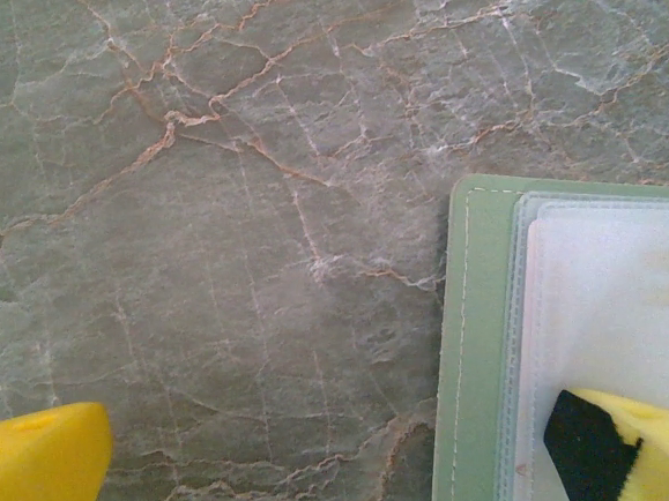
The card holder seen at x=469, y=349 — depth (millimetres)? Around 104 mm.
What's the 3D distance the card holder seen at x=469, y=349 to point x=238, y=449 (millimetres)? Around 58 mm.
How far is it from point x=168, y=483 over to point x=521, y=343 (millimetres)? Around 88 mm.
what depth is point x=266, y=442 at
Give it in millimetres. Around 106 mm.
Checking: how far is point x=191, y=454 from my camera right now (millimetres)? Around 107 mm.
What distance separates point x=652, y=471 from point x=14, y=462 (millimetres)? Around 95 mm.
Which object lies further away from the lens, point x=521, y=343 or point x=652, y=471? Point x=521, y=343.
